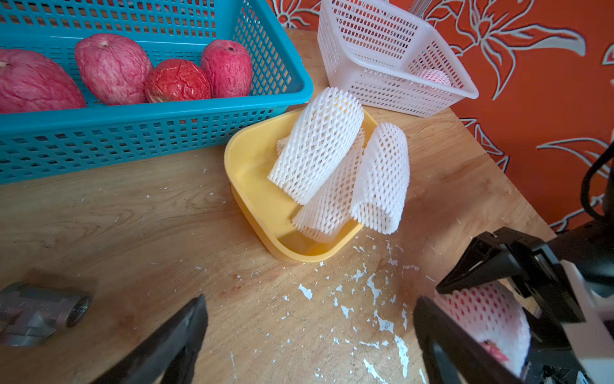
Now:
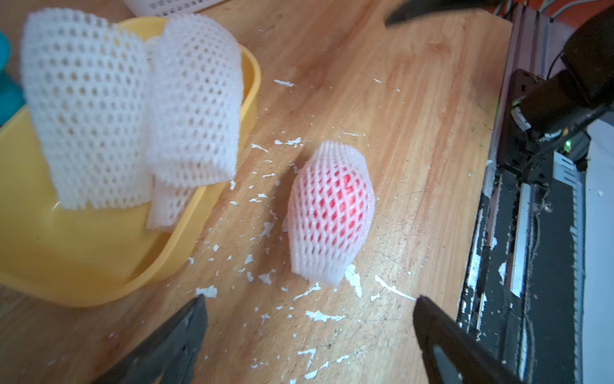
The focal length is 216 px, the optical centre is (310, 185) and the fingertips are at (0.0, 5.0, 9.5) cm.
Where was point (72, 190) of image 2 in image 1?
[284, 173]
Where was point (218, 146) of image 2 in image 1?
[394, 206]
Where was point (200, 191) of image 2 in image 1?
[359, 227]
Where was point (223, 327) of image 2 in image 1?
[306, 326]
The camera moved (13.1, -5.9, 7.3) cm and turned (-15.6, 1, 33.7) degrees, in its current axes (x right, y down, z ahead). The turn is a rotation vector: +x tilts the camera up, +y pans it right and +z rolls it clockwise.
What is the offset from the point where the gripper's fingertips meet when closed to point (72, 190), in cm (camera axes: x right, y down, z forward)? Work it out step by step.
Match in image 1: (284, 173)
Lens distortion: small
Without the rotation = (284, 173) rotated by (15.6, -1, -33.7) degrees = (259, 134)
Shift in x = 259 − 72 = 187 px
Pixels from centre = 259 − 310 = -51 px
Depth = (focal length × move right − pixels from centre × move ahead) / shift = (216 × 13.1 − (-51) × 7.3) / 187 = (2829.6 − (-372.3)) / 187 = 3201.9 / 187 = 17.1 cm
Right of the camera ≈ -19.0 cm
Down from the camera ≈ 0.4 cm
Offset = (right, down, depth) − fingertips = (-19.0, 0.4, 17.1) − (0.0, 5.0, 9.5) = (-19.0, -4.6, 7.6) cm
Between the fingers? no
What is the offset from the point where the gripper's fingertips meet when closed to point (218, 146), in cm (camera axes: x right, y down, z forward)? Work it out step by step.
Match in image 1: (394, 206)
Lens distortion: small
Without the rotation = (394, 206) rotated by (15.6, -1, -33.7) degrees = (373, 99)
Shift in x = 373 − 218 = 155 px
Pixels from centre = 373 − 310 = 63 px
Depth = (focal length × move right − pixels from centre × move ahead) / shift = (216 × 13.1 − 63 × 7.3) / 155 = (2829.6 − 459.9) / 155 = 2369.7 / 155 = 15.3 cm
Right of the camera ≈ -6.5 cm
Down from the camera ≈ -2.6 cm
Offset = (right, down, depth) − fingertips = (-6.5, -2.6, 15.3) − (0.0, 5.0, 9.5) = (-6.5, -7.6, 5.8) cm
Between the fingers? no
